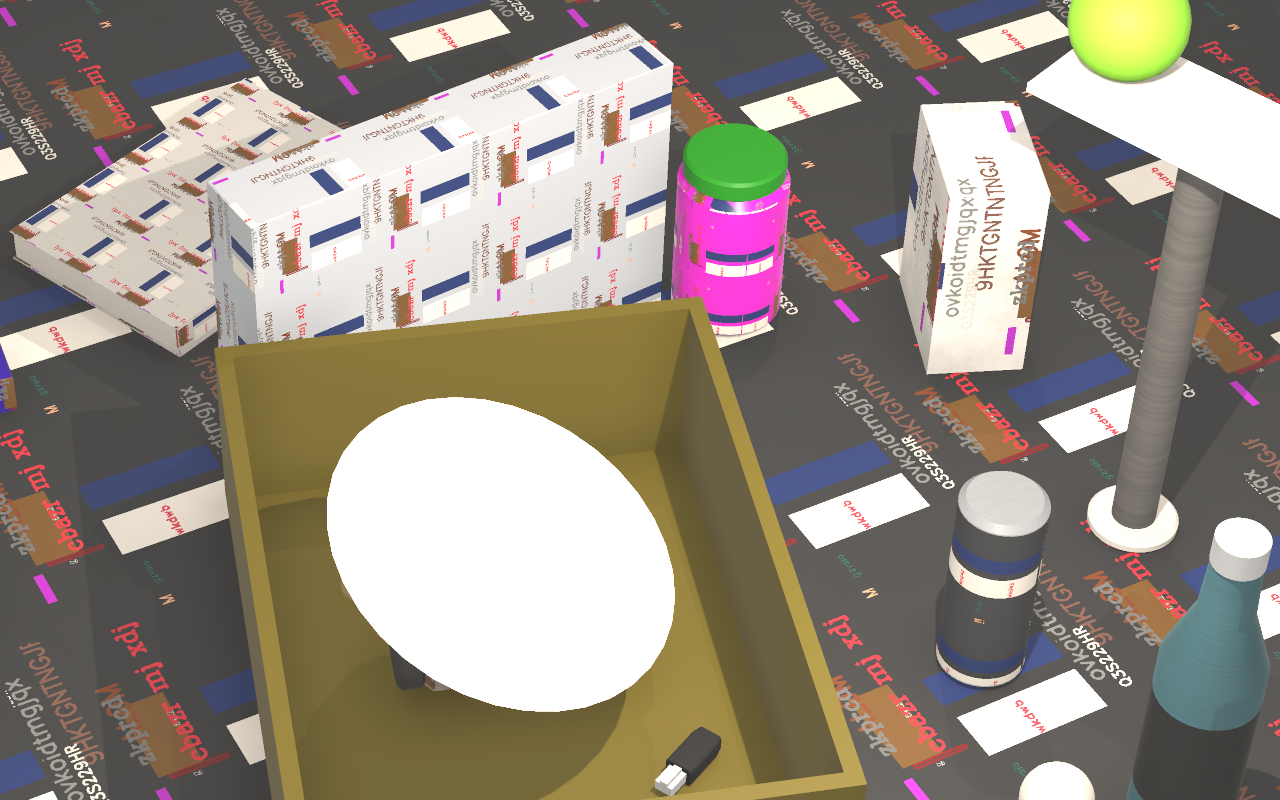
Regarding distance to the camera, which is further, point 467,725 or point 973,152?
point 973,152

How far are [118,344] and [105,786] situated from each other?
1.253 feet

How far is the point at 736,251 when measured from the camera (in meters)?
1.98

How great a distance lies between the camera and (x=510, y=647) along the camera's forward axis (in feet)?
5.53

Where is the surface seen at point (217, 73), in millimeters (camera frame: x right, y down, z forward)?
(-310, -239, 2238)

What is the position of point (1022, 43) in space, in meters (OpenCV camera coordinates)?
(0.289, -0.269, 2.303)

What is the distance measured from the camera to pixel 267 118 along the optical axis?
2160mm

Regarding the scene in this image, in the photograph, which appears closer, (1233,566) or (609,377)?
(1233,566)

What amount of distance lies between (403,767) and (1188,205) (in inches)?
21.67

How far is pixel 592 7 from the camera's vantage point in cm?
231.7

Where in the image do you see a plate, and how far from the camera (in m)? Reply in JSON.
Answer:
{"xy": [500, 554], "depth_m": 1.723}

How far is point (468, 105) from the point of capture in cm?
188.7

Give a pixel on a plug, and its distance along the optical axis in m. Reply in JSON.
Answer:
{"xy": [689, 760], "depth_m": 1.739}

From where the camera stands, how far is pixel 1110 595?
187.3 centimetres

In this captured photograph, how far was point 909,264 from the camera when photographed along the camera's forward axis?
2054 millimetres

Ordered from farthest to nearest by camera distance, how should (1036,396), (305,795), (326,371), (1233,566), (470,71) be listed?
(470,71) > (1036,396) > (326,371) > (305,795) > (1233,566)

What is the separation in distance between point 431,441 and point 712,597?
0.22 meters

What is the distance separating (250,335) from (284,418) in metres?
0.06

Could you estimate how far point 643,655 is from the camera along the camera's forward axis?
1.70 metres
